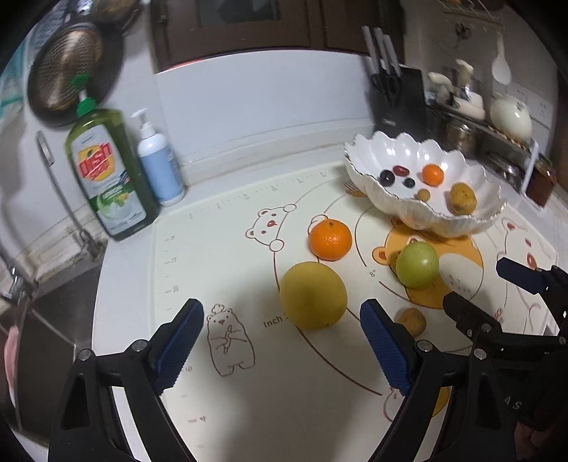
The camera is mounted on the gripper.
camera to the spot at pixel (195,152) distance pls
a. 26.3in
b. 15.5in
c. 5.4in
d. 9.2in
b
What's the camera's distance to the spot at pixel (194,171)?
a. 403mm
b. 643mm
a
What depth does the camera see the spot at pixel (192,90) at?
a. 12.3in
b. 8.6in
a
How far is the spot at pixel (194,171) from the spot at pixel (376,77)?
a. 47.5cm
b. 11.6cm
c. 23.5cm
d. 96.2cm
a
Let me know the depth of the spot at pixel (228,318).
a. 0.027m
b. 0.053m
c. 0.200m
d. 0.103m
c
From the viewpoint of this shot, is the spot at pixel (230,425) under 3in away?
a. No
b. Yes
a
